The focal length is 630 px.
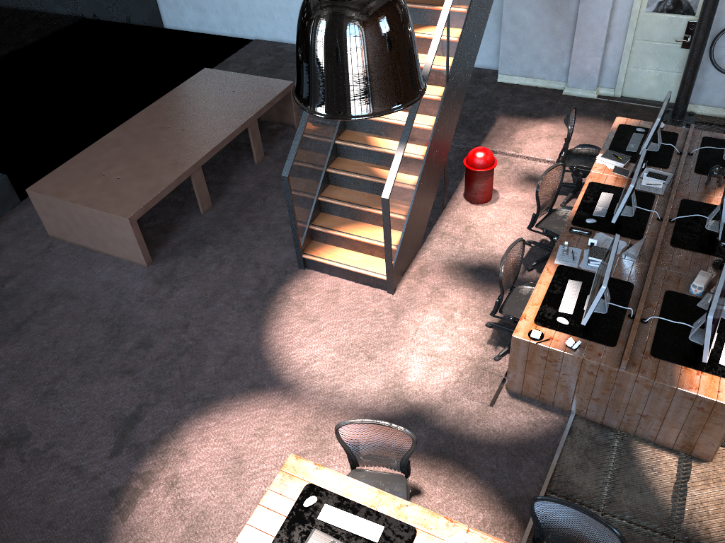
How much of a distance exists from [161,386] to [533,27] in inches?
302

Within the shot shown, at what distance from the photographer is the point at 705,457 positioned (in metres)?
5.12

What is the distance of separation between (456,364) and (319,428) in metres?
1.46

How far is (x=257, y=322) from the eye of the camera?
21.9 feet

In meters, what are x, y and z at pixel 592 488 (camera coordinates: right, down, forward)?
(1.85, 1.74, 5.03)

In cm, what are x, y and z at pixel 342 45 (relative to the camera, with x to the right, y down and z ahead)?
(-6, -66, 183)

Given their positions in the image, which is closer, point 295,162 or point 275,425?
point 275,425

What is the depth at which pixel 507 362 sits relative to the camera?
602 centimetres

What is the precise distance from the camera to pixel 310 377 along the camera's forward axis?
239 inches

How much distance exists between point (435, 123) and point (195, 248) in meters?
3.27

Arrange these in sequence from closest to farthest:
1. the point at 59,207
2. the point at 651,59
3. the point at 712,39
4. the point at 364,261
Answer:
the point at 364,261 → the point at 59,207 → the point at 712,39 → the point at 651,59

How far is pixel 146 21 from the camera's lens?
1312 centimetres

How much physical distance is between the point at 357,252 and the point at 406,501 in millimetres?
3361

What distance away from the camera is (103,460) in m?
5.55

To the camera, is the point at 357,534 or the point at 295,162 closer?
the point at 357,534

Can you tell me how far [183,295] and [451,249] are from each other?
3127mm

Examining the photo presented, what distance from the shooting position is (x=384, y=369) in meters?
6.09

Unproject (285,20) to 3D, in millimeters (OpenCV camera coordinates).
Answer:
(-1481, -4853, 12105)

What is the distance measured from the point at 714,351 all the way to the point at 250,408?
4.00m

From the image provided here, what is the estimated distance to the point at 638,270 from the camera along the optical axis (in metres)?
5.81

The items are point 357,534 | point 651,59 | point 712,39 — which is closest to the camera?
point 357,534

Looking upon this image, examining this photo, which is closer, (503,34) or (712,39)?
(712,39)

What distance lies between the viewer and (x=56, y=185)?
7655mm
